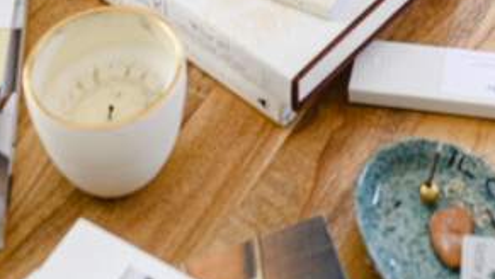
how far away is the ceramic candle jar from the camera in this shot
0.964 m.
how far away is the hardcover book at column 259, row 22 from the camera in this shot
1.021 m.
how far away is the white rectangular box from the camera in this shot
1.063 m.
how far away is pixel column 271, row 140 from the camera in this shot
1.034 m.
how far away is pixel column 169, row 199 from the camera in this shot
0.996 m.
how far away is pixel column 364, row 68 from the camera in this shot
1.065 m.
